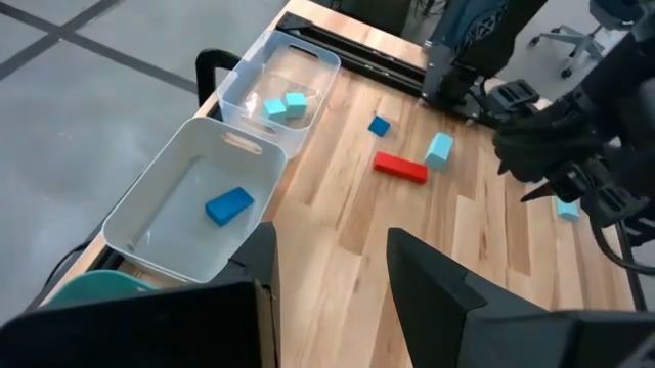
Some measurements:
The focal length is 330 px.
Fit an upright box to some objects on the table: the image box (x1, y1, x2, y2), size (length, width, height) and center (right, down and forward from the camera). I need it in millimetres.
1. gray plastic bin: [102, 118, 287, 282], [205, 136, 67], [-151, 14, 422] mm
2. small blue cube: [286, 93, 307, 119], [32, 31, 31], [-54, -129, 561] mm

